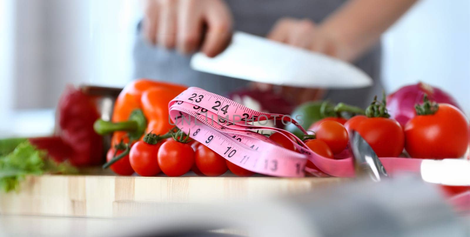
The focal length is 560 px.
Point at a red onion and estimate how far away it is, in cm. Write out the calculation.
Position in the image: (412, 98)
Edge pixels: (387, 108), (446, 92)
Size in pixels = sqrt((446 - 387)^2 + (108 - 92)^2) = 61 px
True size ≈ 6.4 cm
Distance from the camera = focal length * true size / size in pixels = 560 * 6.4 / 61 = 58.8 cm
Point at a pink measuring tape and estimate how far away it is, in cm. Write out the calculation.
Position in the image: (253, 145)
Edge pixels: (170, 109), (418, 171)
Size in pixels = sqrt((418 - 170)^2 + (171 - 109)^2) = 256 px
True size ≈ 20.9 cm
Distance from the camera = focal length * true size / size in pixels = 560 * 20.9 / 256 = 45.7 cm
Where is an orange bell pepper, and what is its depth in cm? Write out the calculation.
Position in the image: (140, 111)
Edge pixels: (100, 133), (180, 84)
Size in pixels = sqrt((180 - 100)^2 + (133 - 84)^2) = 94 px
True size ≈ 9.9 cm
Distance from the camera = focal length * true size / size in pixels = 560 * 9.9 / 94 = 59.0 cm
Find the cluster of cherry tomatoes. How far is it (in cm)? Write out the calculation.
Position in the image: (171, 158)
Edge pixels: (107, 154), (253, 172)
Size in pixels = sqrt((253 - 107)^2 + (172 - 154)^2) = 147 px
True size ≈ 12.4 cm
Distance from the camera = focal length * true size / size in pixels = 560 * 12.4 / 147 = 47.2 cm
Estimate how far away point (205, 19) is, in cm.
81.1
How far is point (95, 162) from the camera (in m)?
0.710
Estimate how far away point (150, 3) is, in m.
0.884
